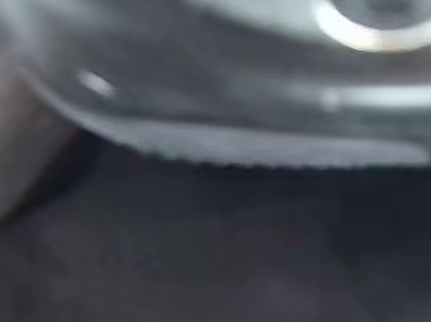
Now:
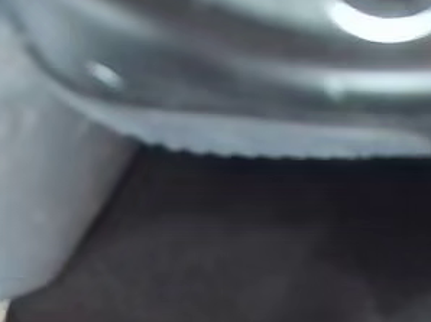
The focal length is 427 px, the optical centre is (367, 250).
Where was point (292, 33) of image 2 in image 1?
moved
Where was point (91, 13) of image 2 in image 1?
moved
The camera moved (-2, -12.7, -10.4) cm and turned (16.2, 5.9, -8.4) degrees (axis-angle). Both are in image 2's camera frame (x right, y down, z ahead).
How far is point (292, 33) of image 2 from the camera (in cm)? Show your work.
In image 1: it moved, so can't triangulate
Depth by eye ≈ 4.6 cm
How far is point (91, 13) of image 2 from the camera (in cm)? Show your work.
In image 1: it moved, so can't triangulate
Depth by eye ≈ 4.5 cm
